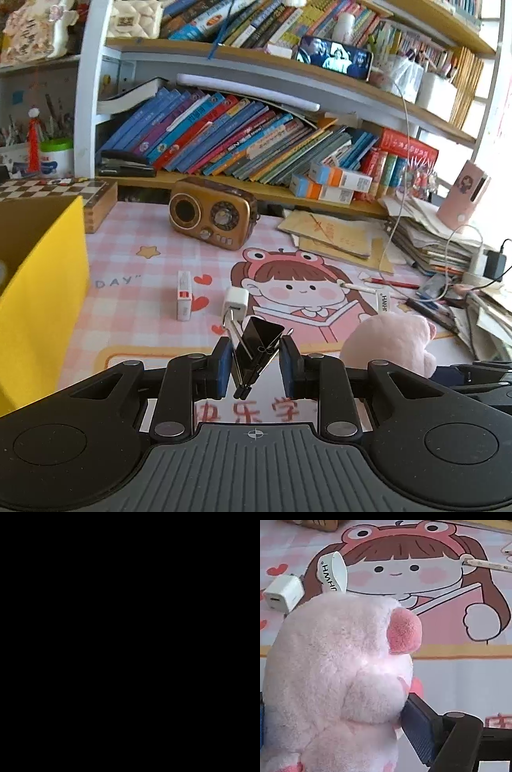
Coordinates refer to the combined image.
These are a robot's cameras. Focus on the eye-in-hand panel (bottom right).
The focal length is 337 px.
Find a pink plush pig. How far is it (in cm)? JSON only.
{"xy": [343, 680], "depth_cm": 11.6}
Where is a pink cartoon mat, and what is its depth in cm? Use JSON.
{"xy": [438, 661], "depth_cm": 25.0}
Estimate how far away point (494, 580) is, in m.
0.303
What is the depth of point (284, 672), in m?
0.121
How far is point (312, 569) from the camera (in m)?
0.378
